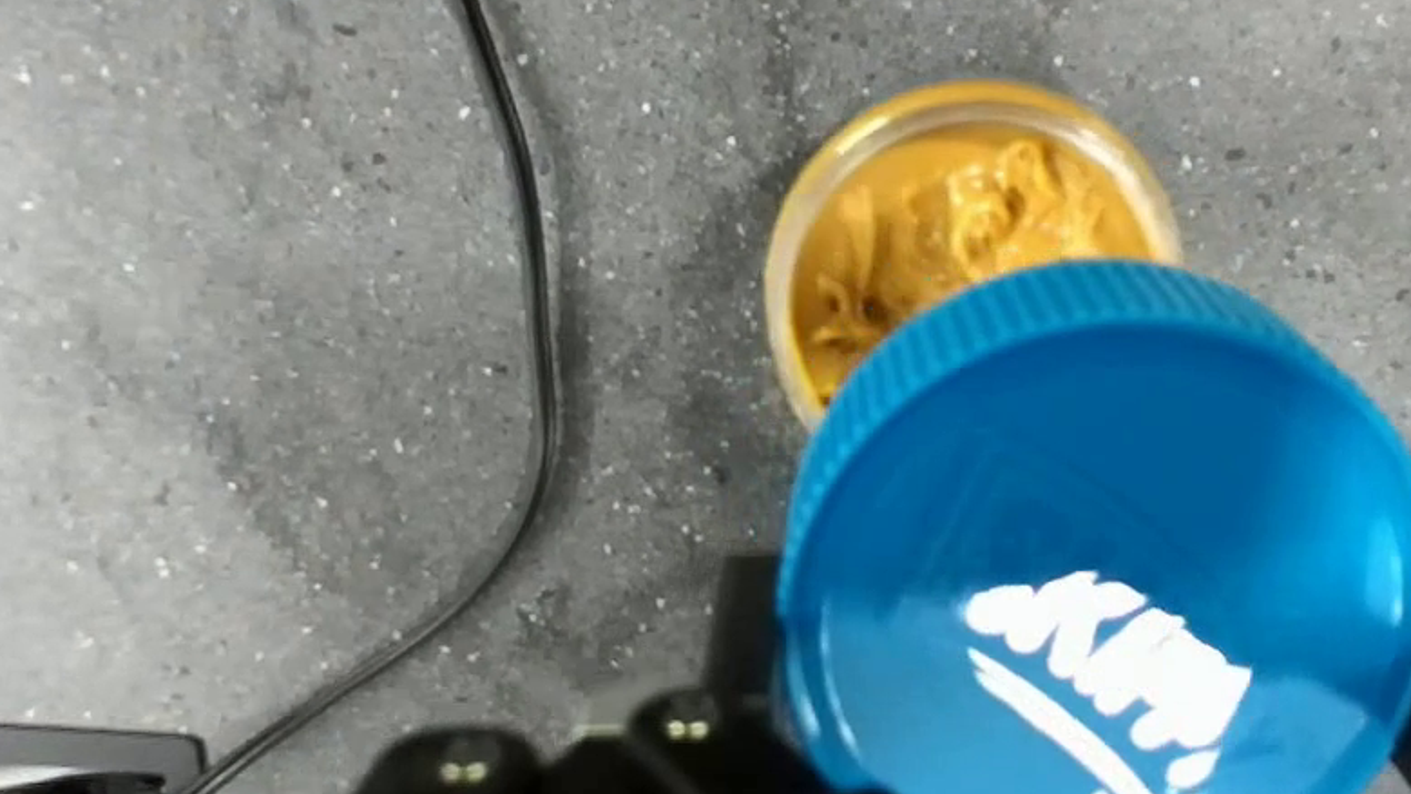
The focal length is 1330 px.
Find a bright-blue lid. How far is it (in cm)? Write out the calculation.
Pixel: (1109, 593)
Edge pixels: (832, 408), (1388, 759)
Size in pixels = √((1388 - 832)² + (759 - 408)²) = 658 px
Actual size ≈ 7.4 cm
Depth = focal length × actual size / size in pixels = 1330 × 7.4 / 658 = 15.0 cm
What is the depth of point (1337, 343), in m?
0.334
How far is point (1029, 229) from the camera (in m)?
0.214
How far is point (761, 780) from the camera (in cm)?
11.1
